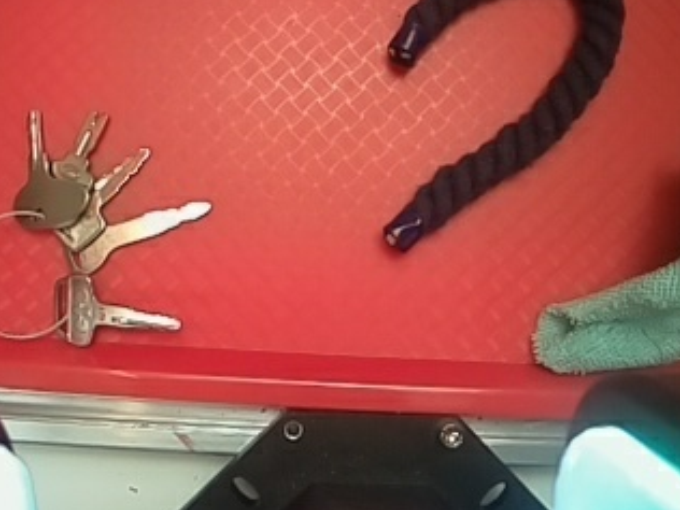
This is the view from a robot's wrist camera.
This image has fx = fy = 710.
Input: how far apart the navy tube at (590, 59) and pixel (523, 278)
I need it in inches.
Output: 3.6 inches
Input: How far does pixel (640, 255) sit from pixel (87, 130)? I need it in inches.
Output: 9.0 inches
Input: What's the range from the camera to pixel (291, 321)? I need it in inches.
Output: 11.2 inches
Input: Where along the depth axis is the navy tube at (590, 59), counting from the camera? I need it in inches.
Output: 11.3 inches
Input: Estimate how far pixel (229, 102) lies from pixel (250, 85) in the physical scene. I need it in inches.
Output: 0.4 inches
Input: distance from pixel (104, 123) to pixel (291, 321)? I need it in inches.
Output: 4.3 inches
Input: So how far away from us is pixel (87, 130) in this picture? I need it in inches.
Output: 10.8 inches
